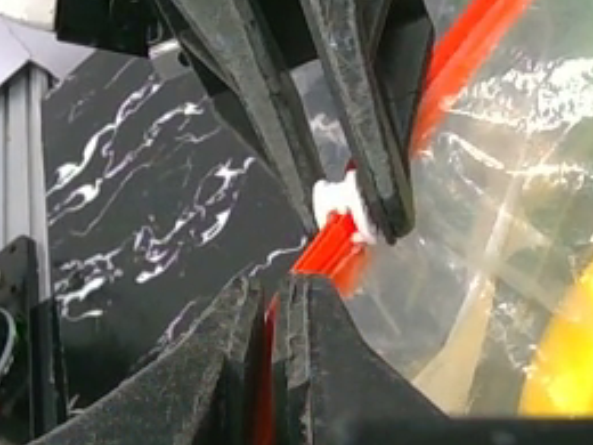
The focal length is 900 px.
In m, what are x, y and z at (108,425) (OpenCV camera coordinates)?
(-0.017, 0.018, 0.082)

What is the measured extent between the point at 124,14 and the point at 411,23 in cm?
13.4

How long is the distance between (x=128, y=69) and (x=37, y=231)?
0.15m

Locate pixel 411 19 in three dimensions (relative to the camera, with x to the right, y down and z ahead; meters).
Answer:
(0.029, -0.051, 0.221)

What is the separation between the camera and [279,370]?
0.327ft

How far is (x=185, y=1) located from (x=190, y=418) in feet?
0.40

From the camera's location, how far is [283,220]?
1.695ft

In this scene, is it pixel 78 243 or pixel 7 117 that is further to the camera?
pixel 7 117

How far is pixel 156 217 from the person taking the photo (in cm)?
59.6

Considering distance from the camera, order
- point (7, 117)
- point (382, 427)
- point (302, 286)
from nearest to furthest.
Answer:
1. point (382, 427)
2. point (302, 286)
3. point (7, 117)

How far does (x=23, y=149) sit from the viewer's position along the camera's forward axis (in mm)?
756

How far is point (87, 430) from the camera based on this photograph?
0.08m

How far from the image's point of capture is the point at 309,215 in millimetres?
183

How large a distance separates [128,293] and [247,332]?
0.47 m

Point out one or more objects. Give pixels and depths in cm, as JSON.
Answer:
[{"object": "red zip strip", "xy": [345, 252], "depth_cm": 17.8}]

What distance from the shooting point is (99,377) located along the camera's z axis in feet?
1.82

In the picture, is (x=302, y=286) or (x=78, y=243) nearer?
(x=302, y=286)

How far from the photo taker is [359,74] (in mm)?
178
